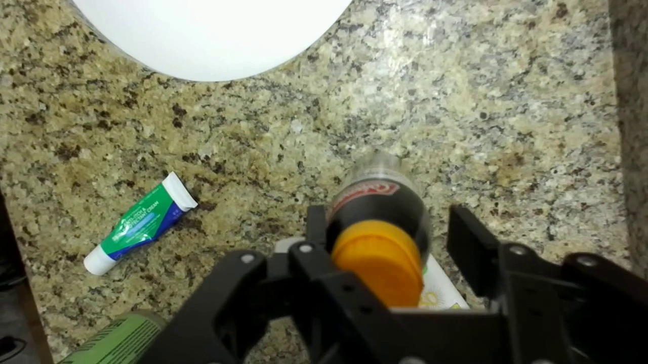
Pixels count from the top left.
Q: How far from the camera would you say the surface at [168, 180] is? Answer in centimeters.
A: I'd estimate 32.7 cm.
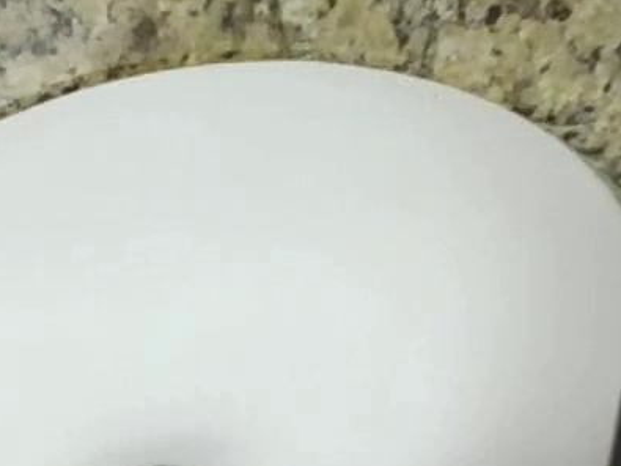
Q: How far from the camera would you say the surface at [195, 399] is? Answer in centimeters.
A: I'd estimate 48.8 cm.
